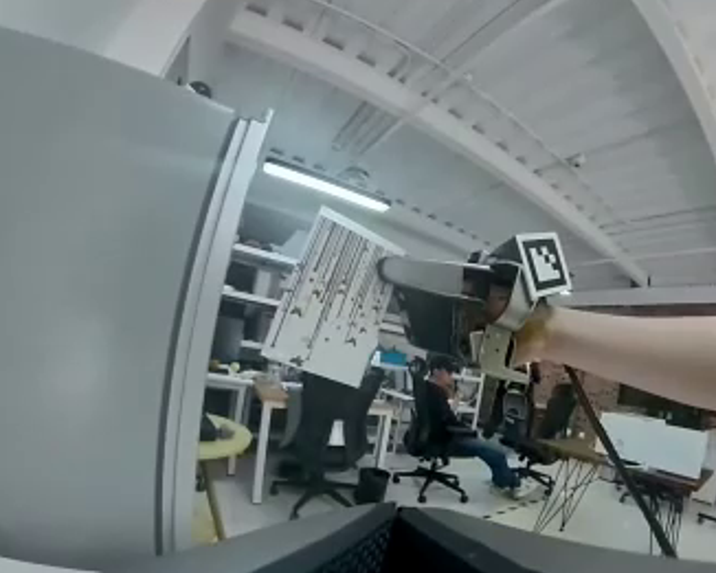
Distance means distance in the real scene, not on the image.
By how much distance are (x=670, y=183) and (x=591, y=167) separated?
2.407ft

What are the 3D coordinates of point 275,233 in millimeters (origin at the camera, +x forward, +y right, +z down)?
(4472, -1101, -713)

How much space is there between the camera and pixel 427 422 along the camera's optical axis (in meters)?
2.505

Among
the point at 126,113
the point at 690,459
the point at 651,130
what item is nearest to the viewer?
the point at 126,113

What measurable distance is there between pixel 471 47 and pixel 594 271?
3736 millimetres

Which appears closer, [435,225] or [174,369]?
[174,369]

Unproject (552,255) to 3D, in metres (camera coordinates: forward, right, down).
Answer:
(0.303, 0.194, -0.036)

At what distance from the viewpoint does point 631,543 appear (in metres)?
1.663

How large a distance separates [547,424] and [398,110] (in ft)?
10.104

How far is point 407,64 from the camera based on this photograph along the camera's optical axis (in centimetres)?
198.0

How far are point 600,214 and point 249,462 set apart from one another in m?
4.111

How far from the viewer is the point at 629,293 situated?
3.934 m

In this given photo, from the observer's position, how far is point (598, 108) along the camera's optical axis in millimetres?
1782

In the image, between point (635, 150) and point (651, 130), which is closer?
point (651, 130)

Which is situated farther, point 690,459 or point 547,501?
point 547,501

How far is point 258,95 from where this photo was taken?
2539mm

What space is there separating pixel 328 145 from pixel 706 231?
3.961 m

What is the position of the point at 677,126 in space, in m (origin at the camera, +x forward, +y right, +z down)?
(1.575, 2.082, -1.188)

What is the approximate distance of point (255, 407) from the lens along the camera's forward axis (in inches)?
110.20

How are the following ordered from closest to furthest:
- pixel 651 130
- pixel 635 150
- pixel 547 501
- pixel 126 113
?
pixel 126 113 → pixel 651 130 → pixel 635 150 → pixel 547 501

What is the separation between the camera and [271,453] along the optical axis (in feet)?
8.960

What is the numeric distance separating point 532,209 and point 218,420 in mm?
3465

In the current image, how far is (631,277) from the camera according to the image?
12.222 feet
